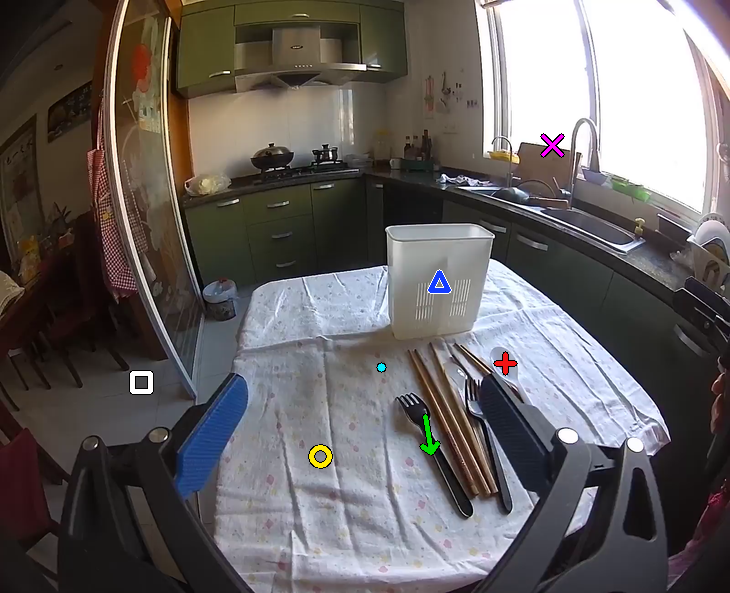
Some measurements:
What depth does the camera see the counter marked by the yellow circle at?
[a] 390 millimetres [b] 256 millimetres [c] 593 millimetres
[b]

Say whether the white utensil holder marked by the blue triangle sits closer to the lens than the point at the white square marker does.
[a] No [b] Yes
[b]

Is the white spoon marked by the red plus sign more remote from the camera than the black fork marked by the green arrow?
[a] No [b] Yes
[b]

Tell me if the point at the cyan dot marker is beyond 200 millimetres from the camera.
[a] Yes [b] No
[a]

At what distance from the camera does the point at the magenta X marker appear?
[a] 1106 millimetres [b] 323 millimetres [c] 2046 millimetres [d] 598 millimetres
[a]

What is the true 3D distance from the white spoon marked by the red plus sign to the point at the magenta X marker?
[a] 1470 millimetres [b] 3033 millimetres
[a]

